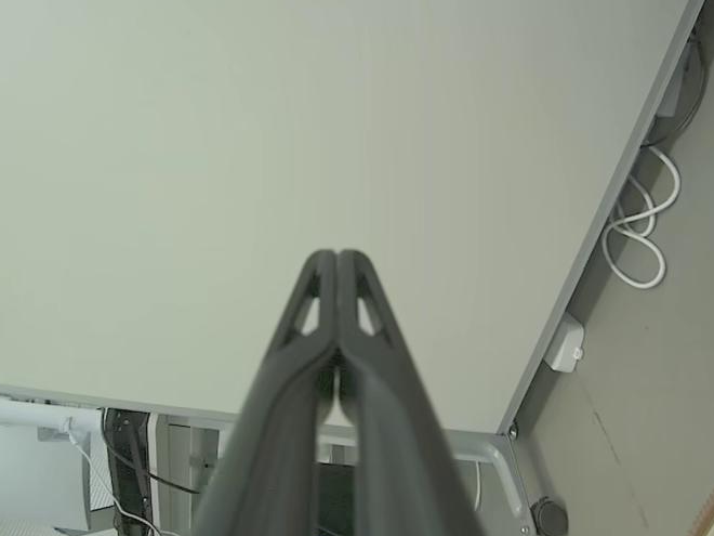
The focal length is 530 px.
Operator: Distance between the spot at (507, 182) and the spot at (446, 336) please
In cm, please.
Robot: around 29.4 centimeters
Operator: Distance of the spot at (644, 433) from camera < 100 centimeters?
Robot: yes
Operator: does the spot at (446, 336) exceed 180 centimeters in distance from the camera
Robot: no
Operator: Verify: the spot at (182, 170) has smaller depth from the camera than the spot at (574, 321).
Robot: yes
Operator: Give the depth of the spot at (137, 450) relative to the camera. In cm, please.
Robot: around 103.5 centimeters
